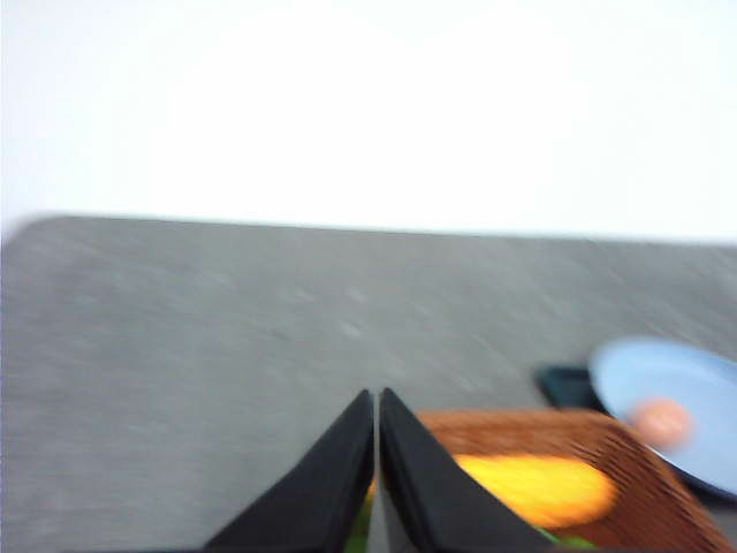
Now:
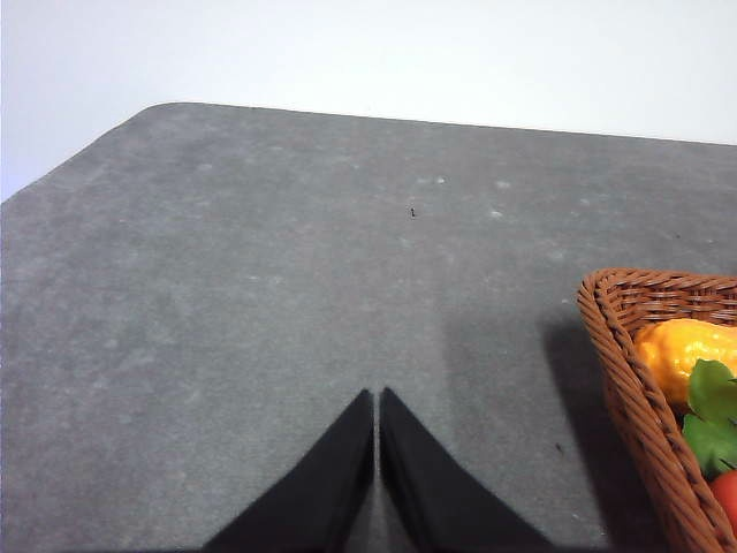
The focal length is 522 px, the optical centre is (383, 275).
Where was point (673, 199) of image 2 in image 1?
[492, 303]
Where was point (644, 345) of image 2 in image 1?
hidden
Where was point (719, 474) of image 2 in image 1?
out of view
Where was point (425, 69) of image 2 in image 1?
[291, 186]
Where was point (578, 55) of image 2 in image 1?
[419, 175]
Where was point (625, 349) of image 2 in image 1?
hidden
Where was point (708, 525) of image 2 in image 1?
out of view
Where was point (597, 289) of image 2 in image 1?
hidden
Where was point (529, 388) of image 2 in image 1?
hidden
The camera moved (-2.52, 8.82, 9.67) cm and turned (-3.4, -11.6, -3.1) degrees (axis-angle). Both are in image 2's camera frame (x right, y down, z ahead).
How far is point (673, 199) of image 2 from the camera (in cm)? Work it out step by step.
Match in image 1: (492, 303)
Lens distortion: small
Without the rotation = (492, 303) rotated by (3.4, 11.6, 3.1) degrees = (608, 282)
Disparity in y = 282 - 199 = 83 px
Pixels from centre = 282 - 275 = 7 px
Depth = (focal length · move down - pixels from centre · move ahead) / disparity = (522 · 8.82 - 7 · 9.67) / 83 = (4604.04 - 67.69) / 83 = 4536.35 / 83 = 54.7 cm
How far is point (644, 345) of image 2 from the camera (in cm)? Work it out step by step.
Match in image 1: hidden, so can't triangulate
Depth by eye ≈ 26.2 cm
